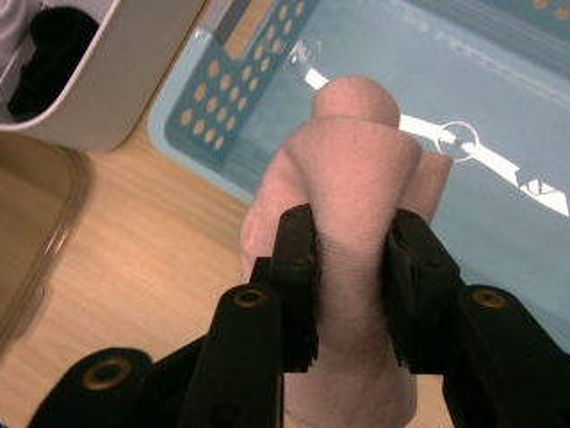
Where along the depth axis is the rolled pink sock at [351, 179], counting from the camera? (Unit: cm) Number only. 9.3
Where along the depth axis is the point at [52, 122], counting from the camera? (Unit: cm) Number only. 22.2
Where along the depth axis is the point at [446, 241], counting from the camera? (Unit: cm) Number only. 24.8
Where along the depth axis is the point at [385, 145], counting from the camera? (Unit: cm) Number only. 9.3
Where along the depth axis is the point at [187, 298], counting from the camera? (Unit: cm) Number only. 27.7
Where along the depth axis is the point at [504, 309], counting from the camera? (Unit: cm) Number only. 6.5
